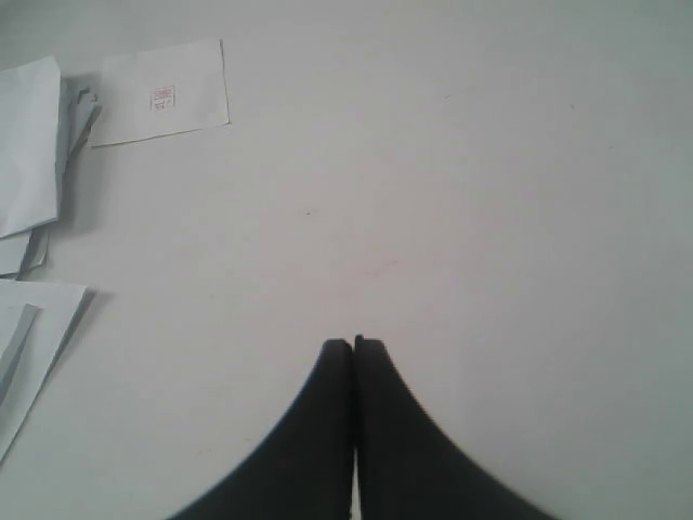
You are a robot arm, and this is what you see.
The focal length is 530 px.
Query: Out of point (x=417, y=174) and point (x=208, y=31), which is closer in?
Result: point (x=417, y=174)
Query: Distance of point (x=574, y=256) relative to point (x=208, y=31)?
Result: 41.7 cm
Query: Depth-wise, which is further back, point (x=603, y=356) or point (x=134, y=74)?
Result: point (x=134, y=74)
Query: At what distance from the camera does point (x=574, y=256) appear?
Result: 33.5 cm
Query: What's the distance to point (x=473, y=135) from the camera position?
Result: 41.9 cm
